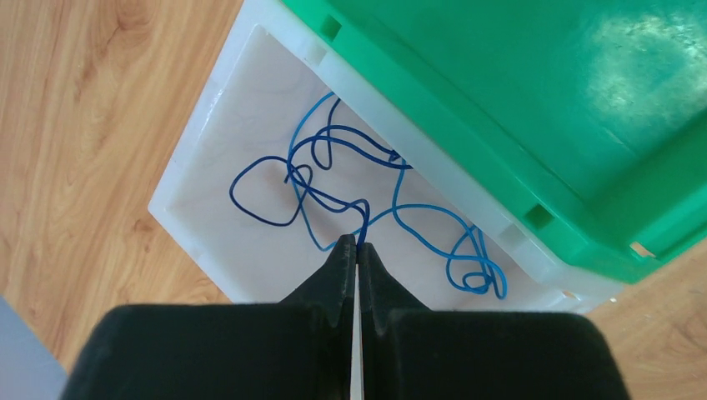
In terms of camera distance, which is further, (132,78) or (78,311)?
(78,311)

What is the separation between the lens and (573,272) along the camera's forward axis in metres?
0.113

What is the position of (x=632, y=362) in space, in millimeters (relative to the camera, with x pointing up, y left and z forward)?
(-81, -139, 182)

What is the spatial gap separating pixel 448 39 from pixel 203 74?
0.164 meters

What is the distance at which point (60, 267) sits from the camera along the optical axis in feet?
1.251

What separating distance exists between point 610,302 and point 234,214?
199 mm

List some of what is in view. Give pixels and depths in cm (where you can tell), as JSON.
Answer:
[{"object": "blue wire", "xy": [315, 158]}, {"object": "white bin", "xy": [250, 92], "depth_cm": 15.1}]

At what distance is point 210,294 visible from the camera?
297mm

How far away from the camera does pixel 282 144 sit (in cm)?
21.8

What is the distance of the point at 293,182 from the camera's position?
9.02 inches

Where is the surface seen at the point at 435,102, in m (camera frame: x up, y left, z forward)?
(0.031, -0.023, 0.110)

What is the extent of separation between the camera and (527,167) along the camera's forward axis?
0.131 m

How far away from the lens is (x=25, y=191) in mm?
369

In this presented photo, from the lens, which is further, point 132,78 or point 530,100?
point 132,78

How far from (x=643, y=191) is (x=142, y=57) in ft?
1.022

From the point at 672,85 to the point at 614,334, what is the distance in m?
0.121

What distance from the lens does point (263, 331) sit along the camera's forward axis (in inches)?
1.31
